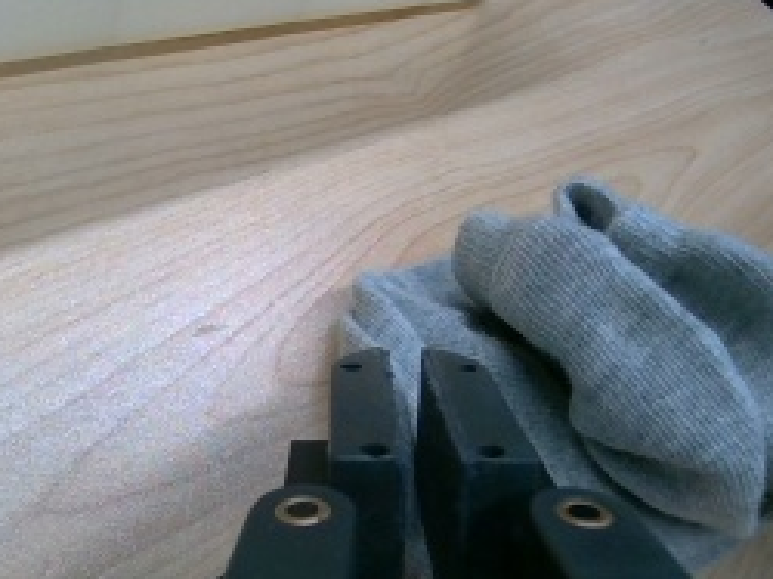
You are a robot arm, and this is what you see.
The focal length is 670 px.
1. Could the gripper sweep through the whole right half of the photo and hit the part of the grey knitted cloth at (703, 400)?
yes
2. Would the test x < width / 2 evaluate to true for the grey knitted cloth at (703, 400)?
no
